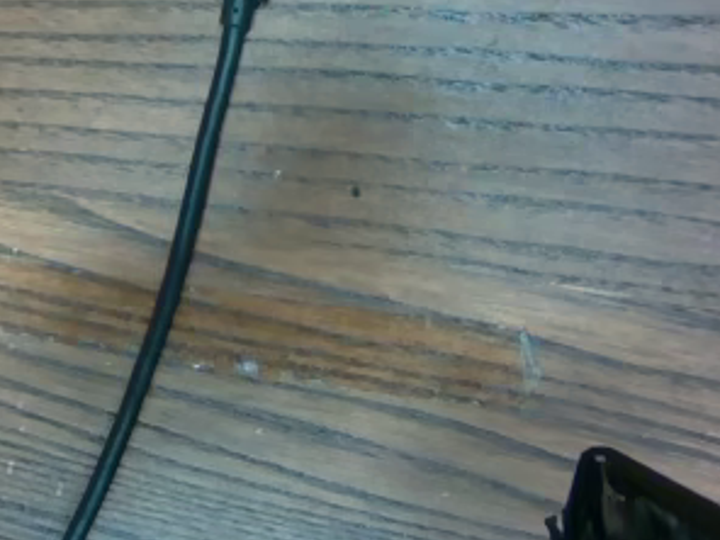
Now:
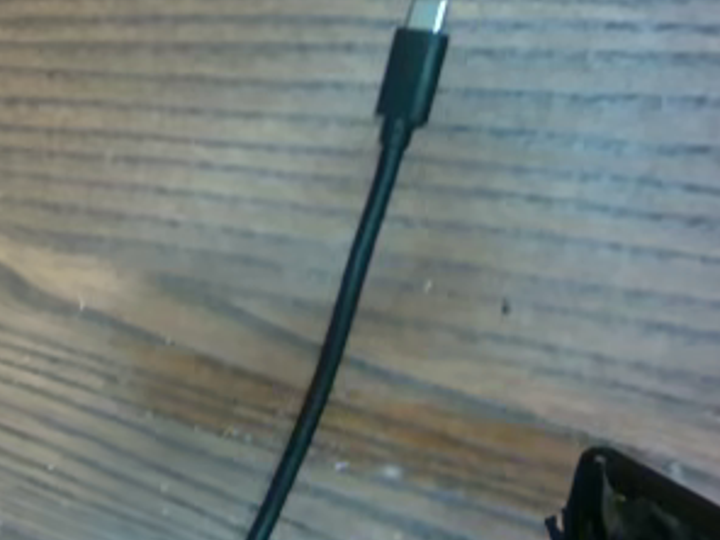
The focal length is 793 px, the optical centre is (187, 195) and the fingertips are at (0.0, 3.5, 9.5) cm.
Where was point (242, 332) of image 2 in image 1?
[90, 235]
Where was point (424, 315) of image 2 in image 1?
[274, 204]
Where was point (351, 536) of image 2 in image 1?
[212, 435]
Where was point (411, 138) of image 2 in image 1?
[253, 18]
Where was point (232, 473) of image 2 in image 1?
[88, 382]
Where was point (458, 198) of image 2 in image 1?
[304, 80]
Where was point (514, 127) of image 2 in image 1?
[358, 2]
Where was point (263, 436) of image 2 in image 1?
[118, 342]
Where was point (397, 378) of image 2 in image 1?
[250, 271]
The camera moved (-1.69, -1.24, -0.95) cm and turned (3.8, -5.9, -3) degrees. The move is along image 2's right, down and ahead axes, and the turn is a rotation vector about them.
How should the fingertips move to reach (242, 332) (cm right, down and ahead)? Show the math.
Same point in image 1: (90, 235)
Lens distortion: small
With the camera's turn undone = (90, 235) rotated by (-3.8, 5.9, 3) degrees = (169, 285)
Parallax in x = 169 - 242 = -73 px
Pixels from centre = 169 - 187 = -18 px
Depth = (focal length * move right - pixels from centre * move ahead) / parallax = (793 * (-1.69) - (-18) * (-0.95)) / (-73) = (-1340.17 - 17.1) / (-73) = -1357.27 / (-73) = 18.6 cm
Right of the camera = (x - centre x) * depth / focal length = (242 - 187) * 18.6 / 793 = 1.3 cm
Down from the camera = (y - centre y) * depth / focal length = (332 - 195) * 18.6 / 793 = 3.2 cm
Offset = (right, down, depth) - fingertips = (1.3, 3.2, 18.6) - (0.0, 3.5, 9.5) = (1.3, -0.3, 9.1) cm
Would the fingertips close on that exact spot? no
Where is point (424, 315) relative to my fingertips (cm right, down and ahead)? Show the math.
Same point in image 1: (274, 204)
Lens distortion: small
With the camera's turn undone = (274, 204) rotated by (-3.8, 5.9, 3) degrees = (356, 264)
Parallax in x = 356 - 424 = -68 px
Pixels from centre = 356 - 187 = 169 px
Depth = (focal length * move right - pixels from centre * move ahead) / parallax = (793 * (-1.69) - 169 * (-0.95)) / (-68) = (-1340.17 - (-160.55)) / (-68) = -1179.62 / (-68) = 17.3 cm
Right of the camera = (x - centre x) * depth / focal length = (424 - 187) * 17.3 / 793 = 5.2 cm
Down from the camera = (y - centre y) * depth / focal length = (315 - 195) * 17.3 / 793 = 2.6 cm
Offset = (right, down, depth) - fingertips = (5.2, 2.6, 17.3) - (0.0, 3.5, 9.5) = (5.2, -0.9, 7.8) cm
Would the fingertips close on that exact spot? no
